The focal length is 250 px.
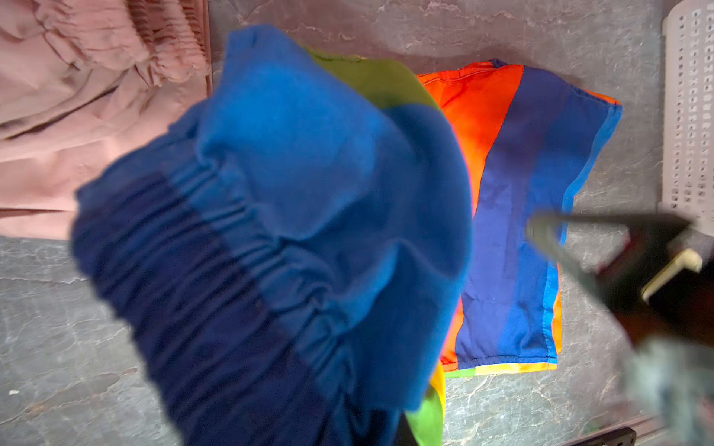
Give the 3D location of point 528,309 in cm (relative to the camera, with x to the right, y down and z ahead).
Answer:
(22.3, 10.6, 32.0)

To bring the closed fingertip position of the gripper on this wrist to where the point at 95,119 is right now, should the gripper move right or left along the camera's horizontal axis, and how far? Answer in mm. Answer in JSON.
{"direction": "left", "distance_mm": 155}

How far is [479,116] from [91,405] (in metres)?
0.433

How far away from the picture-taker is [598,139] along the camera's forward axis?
12.16 inches

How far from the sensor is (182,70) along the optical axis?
16.8cm

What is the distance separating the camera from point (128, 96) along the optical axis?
0.155m

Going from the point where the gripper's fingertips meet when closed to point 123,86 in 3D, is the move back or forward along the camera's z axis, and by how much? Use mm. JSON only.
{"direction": "forward", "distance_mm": 60}

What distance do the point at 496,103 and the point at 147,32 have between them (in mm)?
295

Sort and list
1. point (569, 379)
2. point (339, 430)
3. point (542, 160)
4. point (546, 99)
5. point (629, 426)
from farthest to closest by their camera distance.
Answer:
point (629, 426)
point (569, 379)
point (542, 160)
point (546, 99)
point (339, 430)

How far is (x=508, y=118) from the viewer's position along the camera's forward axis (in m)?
0.272

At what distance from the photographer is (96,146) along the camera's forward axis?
0.164m

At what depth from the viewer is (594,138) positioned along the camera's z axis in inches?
12.05

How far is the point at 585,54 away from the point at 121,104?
0.470 m

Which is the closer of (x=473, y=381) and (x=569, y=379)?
(x=473, y=381)

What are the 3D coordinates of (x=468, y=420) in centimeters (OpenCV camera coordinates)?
(15.3, 25.2, 33.8)

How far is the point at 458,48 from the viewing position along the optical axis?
0.257 metres

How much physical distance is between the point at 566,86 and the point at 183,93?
37.9 cm

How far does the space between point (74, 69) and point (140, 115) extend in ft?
0.130

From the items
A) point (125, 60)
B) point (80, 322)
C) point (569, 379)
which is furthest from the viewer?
point (569, 379)

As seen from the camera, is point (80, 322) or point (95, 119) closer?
point (95, 119)

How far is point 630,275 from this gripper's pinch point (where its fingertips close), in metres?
0.180

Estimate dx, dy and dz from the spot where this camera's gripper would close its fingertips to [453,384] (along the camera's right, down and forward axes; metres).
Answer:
(0.128, 0.144, 0.226)

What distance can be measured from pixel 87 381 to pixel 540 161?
19.18 inches

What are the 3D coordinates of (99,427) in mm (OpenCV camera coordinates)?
(-218, 165, 214)

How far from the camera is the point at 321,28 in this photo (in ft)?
0.716

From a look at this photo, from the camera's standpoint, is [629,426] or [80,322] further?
[629,426]

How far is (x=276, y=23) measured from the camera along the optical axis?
0.683 ft
